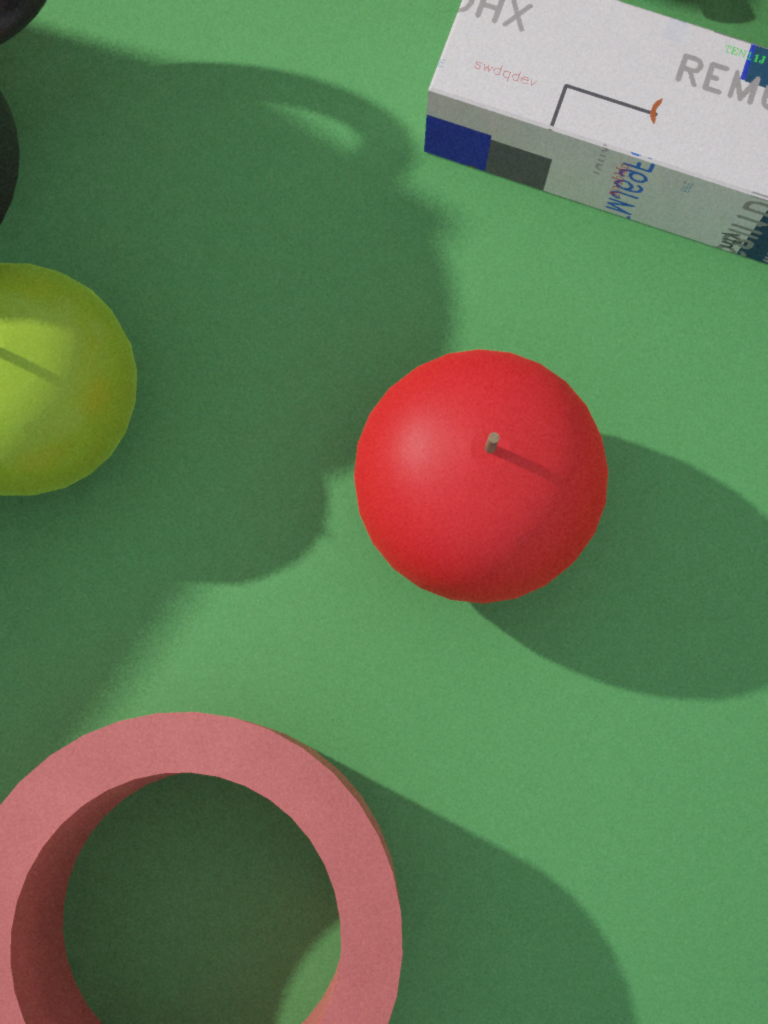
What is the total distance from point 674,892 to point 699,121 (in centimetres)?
20.9

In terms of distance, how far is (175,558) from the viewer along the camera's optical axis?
1.148 feet

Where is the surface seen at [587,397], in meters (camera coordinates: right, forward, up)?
(0.059, 0.359, 0.033)

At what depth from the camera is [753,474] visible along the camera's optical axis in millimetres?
355

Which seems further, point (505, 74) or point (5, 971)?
point (505, 74)

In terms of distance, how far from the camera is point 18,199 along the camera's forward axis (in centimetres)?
37.1

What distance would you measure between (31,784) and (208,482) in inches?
4.00

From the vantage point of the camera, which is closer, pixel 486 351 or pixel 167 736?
pixel 167 736

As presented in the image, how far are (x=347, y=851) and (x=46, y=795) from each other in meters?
0.072

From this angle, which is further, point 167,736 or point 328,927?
point 328,927

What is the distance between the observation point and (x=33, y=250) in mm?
368

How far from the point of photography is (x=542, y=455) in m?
0.295

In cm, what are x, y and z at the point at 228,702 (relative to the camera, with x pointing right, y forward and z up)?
(-4.3, 34.2, -5.3)

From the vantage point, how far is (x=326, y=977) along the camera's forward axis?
328mm

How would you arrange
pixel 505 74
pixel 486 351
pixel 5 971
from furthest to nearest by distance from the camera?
pixel 505 74, pixel 486 351, pixel 5 971

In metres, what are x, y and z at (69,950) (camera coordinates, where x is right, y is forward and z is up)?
(-0.084, 0.329, -0.117)

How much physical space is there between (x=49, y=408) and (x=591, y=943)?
0.199 metres

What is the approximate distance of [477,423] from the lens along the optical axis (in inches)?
11.63

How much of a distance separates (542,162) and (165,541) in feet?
0.502

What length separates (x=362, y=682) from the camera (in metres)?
0.343

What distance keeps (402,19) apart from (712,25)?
9.6cm

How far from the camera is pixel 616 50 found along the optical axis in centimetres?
34.1

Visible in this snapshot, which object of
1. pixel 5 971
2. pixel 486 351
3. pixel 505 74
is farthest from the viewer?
pixel 505 74
